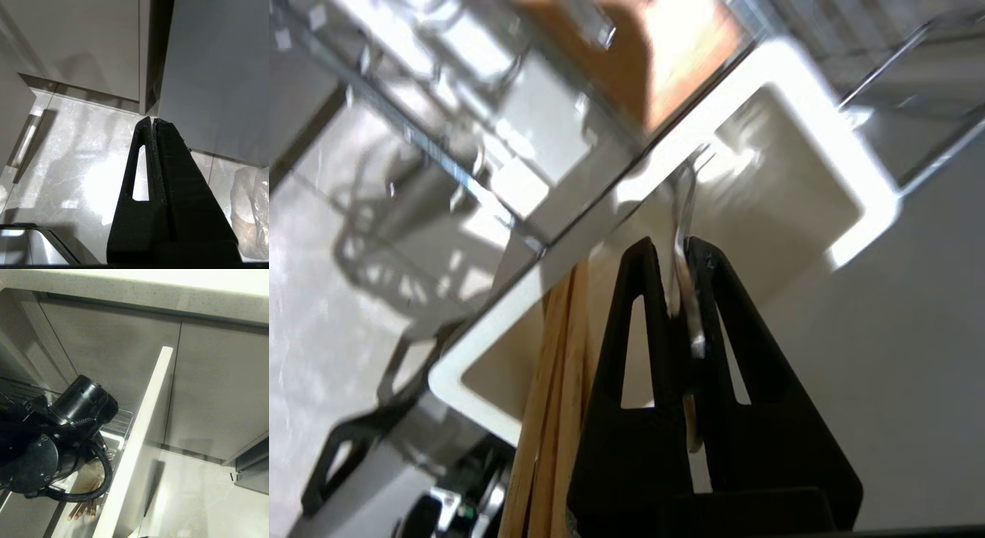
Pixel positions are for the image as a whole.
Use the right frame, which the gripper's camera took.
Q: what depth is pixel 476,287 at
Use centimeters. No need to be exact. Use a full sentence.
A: Pixel 476,287 lies at roughly 81 cm from the camera.
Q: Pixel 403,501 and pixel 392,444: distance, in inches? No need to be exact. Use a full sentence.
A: Going straight from pixel 403,501 to pixel 392,444 covers 3 in.
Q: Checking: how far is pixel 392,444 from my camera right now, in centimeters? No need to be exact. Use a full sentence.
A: In camera coordinates, pixel 392,444 has a depth of 57 cm.
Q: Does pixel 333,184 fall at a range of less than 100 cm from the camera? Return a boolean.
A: true
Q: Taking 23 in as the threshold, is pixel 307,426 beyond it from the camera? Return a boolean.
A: true
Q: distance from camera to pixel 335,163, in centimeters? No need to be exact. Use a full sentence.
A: The estimated depth of pixel 335,163 from the camera is 74 cm.
